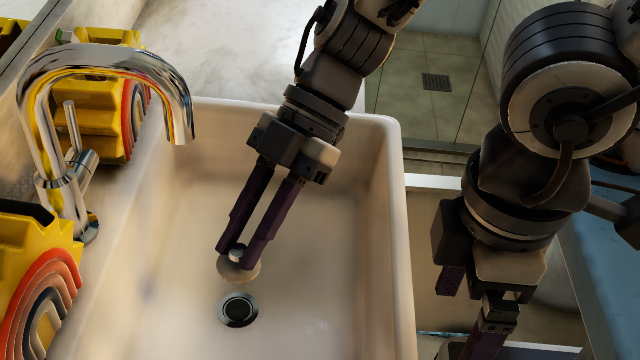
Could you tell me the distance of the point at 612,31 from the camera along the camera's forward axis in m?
0.287

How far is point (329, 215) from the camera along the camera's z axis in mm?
760

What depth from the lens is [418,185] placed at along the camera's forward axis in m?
0.952

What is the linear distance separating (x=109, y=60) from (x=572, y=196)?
317mm

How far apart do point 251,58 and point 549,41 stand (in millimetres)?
590

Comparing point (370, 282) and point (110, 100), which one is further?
point (370, 282)

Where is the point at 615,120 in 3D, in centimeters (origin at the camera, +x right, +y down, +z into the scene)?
(14.1, -2.8, 28.0)

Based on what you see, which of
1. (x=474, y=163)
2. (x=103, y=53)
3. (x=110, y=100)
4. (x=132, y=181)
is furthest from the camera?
(x=132, y=181)

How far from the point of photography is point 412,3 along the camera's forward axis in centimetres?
51.9

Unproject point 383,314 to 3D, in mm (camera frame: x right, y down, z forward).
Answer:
(62, 131, 572)

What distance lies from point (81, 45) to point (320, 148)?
0.748ft

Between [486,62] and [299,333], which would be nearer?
[299,333]

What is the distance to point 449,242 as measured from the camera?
379mm

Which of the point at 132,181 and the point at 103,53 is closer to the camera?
the point at 103,53

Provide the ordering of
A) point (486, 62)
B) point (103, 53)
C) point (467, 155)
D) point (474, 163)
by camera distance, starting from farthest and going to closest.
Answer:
point (486, 62) > point (467, 155) > point (103, 53) > point (474, 163)

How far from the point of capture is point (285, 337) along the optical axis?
24.84 inches

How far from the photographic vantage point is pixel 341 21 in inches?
21.44

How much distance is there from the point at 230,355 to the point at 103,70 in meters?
0.330

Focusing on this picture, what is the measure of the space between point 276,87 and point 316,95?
237mm

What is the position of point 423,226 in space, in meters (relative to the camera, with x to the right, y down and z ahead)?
(0.184, 0.083, 1.040)

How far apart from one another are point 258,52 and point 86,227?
15.28 inches

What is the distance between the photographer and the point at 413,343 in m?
0.509

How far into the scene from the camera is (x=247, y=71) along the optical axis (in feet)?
2.634
